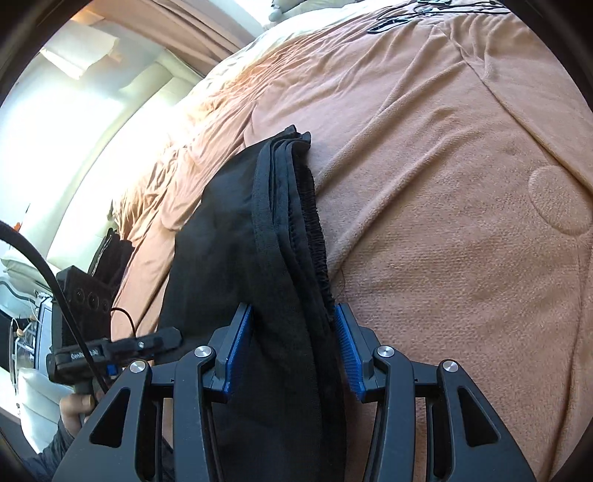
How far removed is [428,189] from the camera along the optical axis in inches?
4.90

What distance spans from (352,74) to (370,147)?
0.152 meters

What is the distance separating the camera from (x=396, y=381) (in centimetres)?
6.2

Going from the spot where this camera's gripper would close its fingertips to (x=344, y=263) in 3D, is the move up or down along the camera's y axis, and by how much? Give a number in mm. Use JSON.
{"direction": "up", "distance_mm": 32}

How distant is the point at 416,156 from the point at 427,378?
5.38 inches

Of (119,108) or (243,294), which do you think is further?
(119,108)

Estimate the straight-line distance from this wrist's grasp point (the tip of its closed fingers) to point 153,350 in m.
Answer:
0.102

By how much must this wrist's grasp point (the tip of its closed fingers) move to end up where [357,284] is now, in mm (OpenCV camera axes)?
(36, -20, 4)

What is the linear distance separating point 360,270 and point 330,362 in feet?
0.184

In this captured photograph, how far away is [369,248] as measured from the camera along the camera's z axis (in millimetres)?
136

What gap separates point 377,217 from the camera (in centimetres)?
14.0

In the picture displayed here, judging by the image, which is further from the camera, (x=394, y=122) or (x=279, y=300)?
(x=394, y=122)

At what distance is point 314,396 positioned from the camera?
98 millimetres

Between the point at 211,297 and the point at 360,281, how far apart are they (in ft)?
0.296

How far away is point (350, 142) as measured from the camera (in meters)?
0.175

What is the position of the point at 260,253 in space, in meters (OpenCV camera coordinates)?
(-0.016, -0.001, 0.115)

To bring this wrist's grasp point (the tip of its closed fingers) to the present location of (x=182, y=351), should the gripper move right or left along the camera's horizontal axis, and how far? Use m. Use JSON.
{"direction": "left", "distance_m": 0.077}

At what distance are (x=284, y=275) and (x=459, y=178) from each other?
12.0cm

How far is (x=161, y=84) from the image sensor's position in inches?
40.88

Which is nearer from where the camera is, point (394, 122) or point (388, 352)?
point (388, 352)

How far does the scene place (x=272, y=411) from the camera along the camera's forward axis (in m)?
0.104

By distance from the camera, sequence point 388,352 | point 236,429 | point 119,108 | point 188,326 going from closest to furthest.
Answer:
point 388,352
point 236,429
point 188,326
point 119,108

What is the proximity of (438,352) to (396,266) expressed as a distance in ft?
0.170

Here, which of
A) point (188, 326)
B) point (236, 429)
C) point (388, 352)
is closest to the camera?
point (388, 352)

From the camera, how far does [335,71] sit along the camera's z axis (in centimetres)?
25.7

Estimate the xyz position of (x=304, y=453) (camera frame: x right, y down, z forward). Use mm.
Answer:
(6, 100, 89)

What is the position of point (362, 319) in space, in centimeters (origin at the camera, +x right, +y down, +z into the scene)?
(3.7, 3.5, 12.2)
